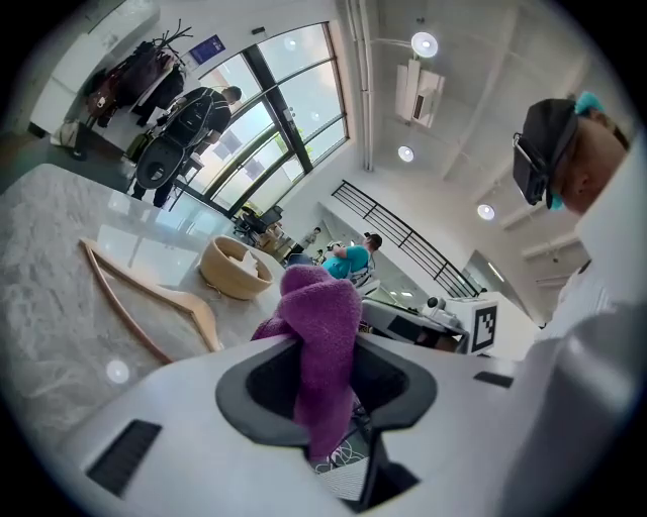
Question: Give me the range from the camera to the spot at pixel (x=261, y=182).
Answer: 3.48 metres

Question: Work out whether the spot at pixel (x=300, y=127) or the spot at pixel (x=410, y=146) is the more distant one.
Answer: The spot at pixel (x=410, y=146)

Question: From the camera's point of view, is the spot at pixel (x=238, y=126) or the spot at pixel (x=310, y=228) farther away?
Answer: The spot at pixel (x=310, y=228)

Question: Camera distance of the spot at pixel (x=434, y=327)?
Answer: 0.15 metres

